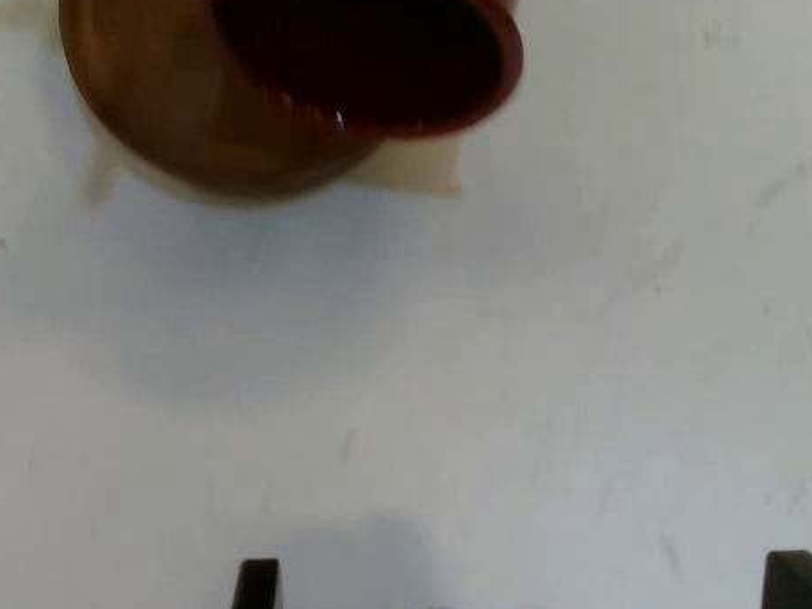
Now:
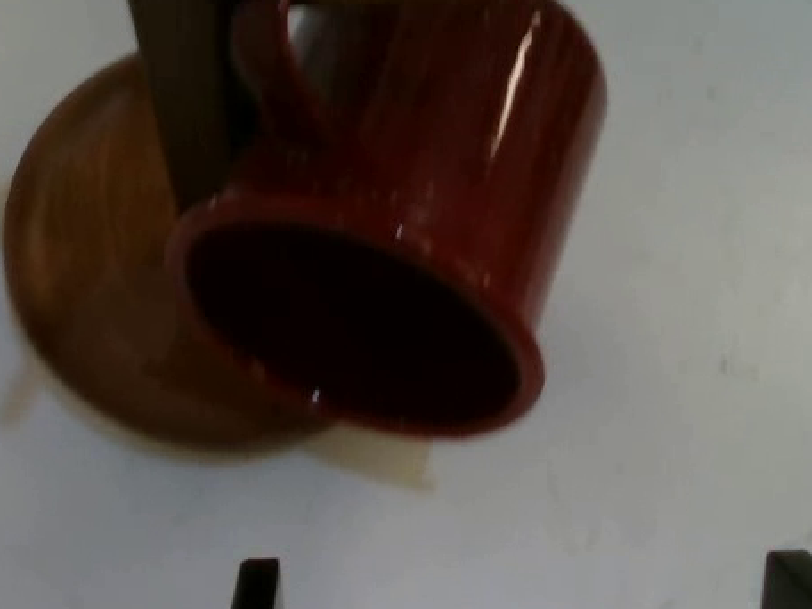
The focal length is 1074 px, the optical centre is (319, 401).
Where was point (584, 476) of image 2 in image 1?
[593, 156]
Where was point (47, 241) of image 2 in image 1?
[97, 35]
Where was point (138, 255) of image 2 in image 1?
[175, 33]
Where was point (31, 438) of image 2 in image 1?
[116, 207]
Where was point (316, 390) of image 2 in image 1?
[338, 115]
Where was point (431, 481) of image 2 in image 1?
[460, 185]
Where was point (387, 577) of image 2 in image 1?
[431, 271]
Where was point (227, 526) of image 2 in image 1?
[290, 251]
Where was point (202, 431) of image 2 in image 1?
[256, 176]
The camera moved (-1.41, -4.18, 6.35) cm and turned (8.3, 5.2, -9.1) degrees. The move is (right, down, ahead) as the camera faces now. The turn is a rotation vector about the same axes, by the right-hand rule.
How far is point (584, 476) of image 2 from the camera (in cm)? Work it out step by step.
In image 1: (593, 156)
Lens distortion: small
Corrected for the turn = (593, 156) rotated by (-8.3, -5.2, 9.1) degrees = (509, 355)
Disparity in y = 355 - 476 = -121 px
Pixels from centre = 355 - 401 = -46 px
Depth = (focal length * move down - pixels from centre * move ahead) / disparity = (1074 * (-4.18) - (-46) * 6.35) / (-121) = (-4489.32 - (-292.1)) / (-121) = -4197.22 / (-121) = 34.7 cm
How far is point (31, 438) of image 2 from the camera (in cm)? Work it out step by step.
In image 1: (116, 207)
Lens distortion: small
Corrected for the turn = (116, 207) rotated by (-8.3, -5.2, 9.1) degrees = (39, 324)
Disparity in y = 324 - 438 = -114 px
Pixels from centre = 324 - 401 = -77 px
Depth = (focal length * move down - pixels from centre * move ahead) / disparity = (1074 * (-4.18) - (-77) * 6.35) / (-114) = (-4489.32 - (-488.95)) / (-114) = -4000.37 / (-114) = 35.1 cm
